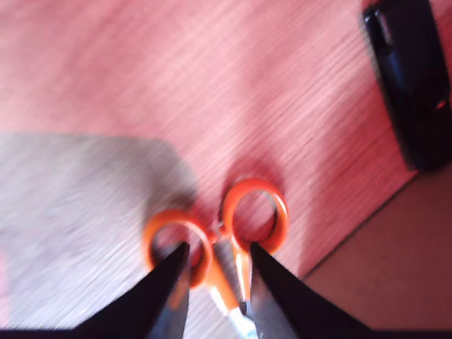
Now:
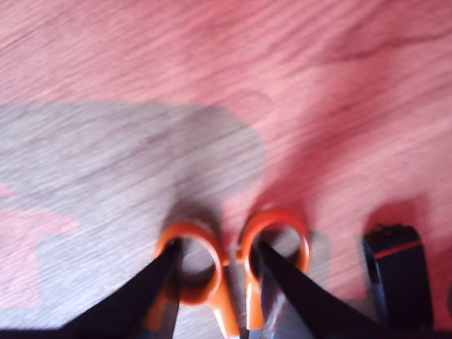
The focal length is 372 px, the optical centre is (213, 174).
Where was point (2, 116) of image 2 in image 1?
out of view
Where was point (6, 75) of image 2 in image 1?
out of view
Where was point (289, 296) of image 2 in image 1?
on the gripper
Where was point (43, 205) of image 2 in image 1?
out of view
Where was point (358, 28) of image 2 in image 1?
out of view
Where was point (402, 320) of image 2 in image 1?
[422, 95]
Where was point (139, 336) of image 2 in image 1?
on the gripper
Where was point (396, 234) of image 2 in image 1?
out of view
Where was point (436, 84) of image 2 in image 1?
out of view
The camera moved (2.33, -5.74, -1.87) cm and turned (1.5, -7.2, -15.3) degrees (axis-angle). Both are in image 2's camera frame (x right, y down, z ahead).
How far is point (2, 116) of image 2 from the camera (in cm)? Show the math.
Same point in image 1: out of view, so can't triangulate
Estimated depth ≈ 11.6 cm
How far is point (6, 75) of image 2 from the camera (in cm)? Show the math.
Same point in image 1: out of view, so can't triangulate
Estimated depth ≈ 11.1 cm
